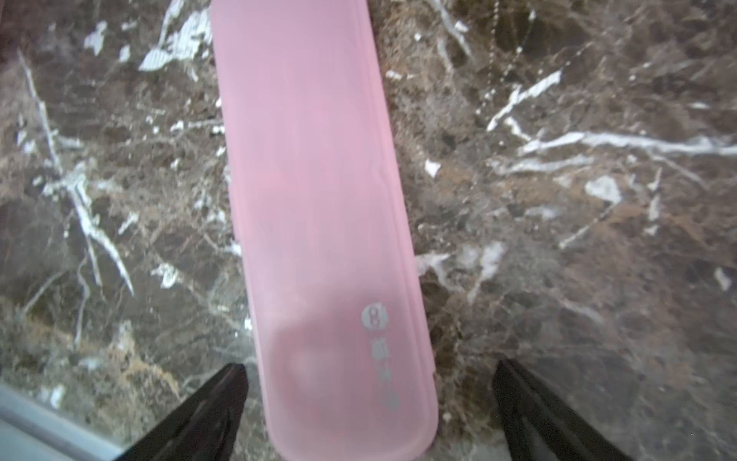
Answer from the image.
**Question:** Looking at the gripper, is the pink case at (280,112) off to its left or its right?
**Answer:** Left.

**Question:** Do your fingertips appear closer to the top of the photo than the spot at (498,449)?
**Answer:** Yes.

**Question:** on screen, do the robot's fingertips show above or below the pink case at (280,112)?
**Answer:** Below.

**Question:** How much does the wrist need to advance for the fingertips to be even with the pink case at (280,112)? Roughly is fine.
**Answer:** 8 cm.

